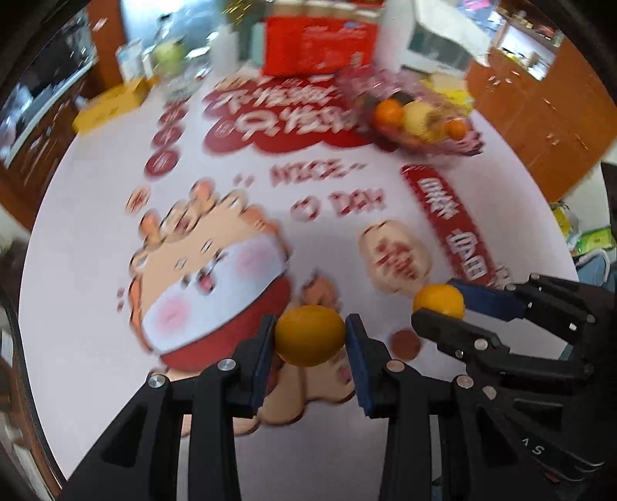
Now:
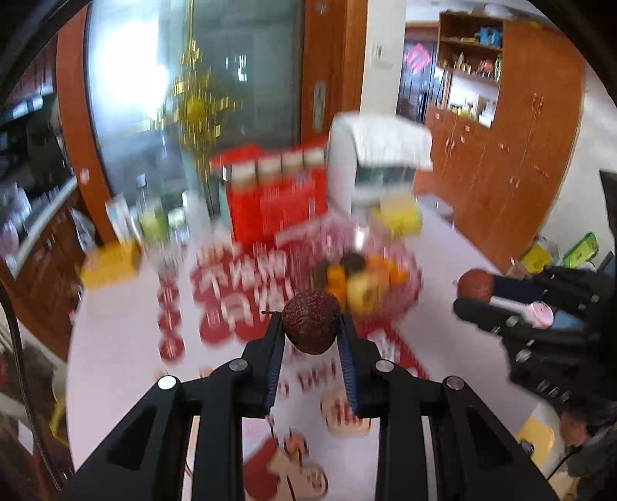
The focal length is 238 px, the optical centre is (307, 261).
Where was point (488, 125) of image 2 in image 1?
[537, 78]
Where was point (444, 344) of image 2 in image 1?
[498, 221]
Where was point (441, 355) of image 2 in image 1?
[496, 232]
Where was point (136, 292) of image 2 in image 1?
[134, 120]
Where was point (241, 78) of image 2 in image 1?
out of view
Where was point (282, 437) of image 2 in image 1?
[302, 282]
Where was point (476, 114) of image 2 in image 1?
[526, 65]
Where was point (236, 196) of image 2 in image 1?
[277, 22]
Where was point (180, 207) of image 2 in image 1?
[204, 45]
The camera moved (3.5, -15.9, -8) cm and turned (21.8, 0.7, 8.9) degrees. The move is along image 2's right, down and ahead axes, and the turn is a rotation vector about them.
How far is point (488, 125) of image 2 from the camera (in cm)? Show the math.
Same point in image 1: (537, 78)
Lens distortion: too large to triangulate
Depth by eye ≈ 121.1 cm
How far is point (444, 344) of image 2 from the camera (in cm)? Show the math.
Same point in image 1: (498, 221)
Lens distortion: too large to triangulate
Depth by eye ≈ 38.6 cm
